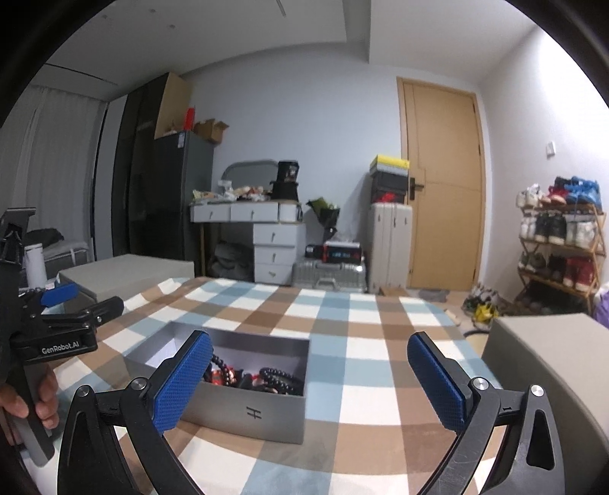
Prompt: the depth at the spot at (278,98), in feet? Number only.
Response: 6.2

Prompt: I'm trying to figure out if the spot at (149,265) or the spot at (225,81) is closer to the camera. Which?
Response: spot at (149,265)

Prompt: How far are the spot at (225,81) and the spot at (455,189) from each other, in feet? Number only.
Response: 8.8

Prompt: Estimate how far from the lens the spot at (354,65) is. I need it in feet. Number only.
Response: 5.6

